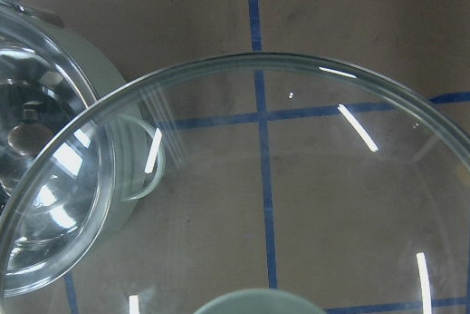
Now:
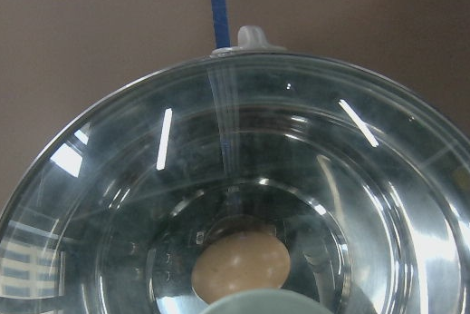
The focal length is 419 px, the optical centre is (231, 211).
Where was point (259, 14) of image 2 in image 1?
out of view
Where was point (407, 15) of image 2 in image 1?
out of view
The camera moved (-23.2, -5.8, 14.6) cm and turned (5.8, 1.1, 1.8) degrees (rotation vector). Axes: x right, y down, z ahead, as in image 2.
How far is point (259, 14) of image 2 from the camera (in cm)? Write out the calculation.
Same point in image 1: out of view, so can't triangulate
Estimated depth ≈ 28.9 cm
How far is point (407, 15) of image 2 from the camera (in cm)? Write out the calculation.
Same point in image 1: out of view, so can't triangulate
Estimated depth ≈ 29.1 cm
